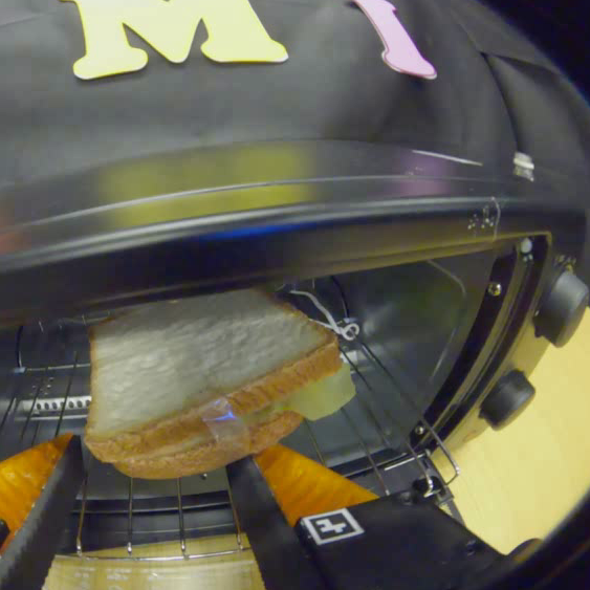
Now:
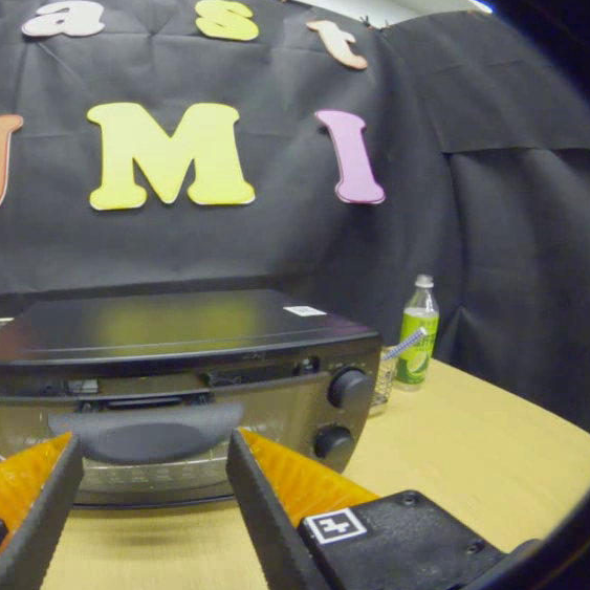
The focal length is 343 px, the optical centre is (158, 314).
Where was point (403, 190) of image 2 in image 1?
[451, 75]
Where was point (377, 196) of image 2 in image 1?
[429, 72]
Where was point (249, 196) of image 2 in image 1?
[281, 54]
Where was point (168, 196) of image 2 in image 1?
[176, 55]
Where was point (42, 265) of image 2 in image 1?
[23, 156]
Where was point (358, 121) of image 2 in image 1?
[388, 4]
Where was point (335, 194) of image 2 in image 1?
[383, 61]
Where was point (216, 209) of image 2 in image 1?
[241, 67]
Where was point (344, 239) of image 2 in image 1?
[400, 111]
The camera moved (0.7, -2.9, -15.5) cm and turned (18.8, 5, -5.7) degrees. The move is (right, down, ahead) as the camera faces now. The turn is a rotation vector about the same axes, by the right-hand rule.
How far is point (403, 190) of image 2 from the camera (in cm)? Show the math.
Same point in image 1: (451, 75)
Lens distortion: too large to triangulate
Estimated depth ~ 70.4 cm
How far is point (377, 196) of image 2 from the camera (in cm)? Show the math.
Same point in image 1: (429, 72)
Lens distortion: too large to triangulate
Estimated depth ~ 67.2 cm
